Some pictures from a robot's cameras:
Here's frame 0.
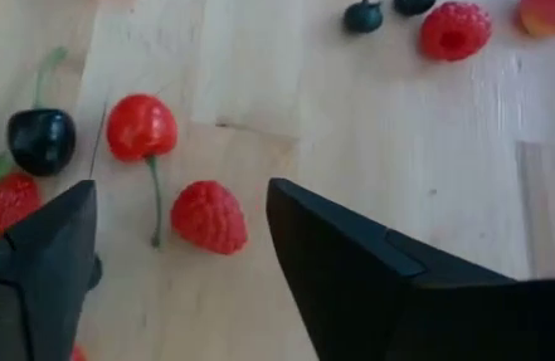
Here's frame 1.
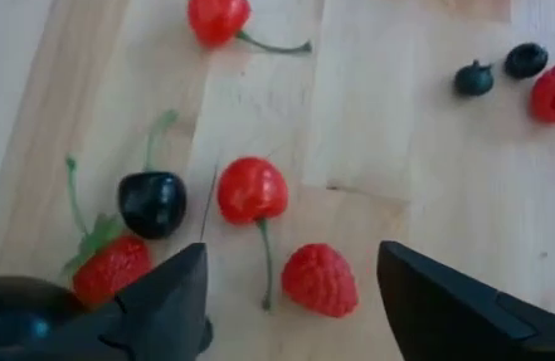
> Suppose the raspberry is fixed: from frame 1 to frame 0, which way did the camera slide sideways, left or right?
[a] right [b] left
[a] right
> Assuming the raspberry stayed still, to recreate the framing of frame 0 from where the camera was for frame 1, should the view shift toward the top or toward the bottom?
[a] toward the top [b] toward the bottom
[b] toward the bottom
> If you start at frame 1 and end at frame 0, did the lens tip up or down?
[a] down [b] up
[a] down
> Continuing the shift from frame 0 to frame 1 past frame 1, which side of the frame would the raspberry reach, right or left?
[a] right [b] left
[a] right
